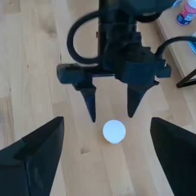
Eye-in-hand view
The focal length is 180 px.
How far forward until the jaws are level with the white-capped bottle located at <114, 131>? 21.5 centimeters
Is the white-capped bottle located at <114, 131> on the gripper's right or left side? right
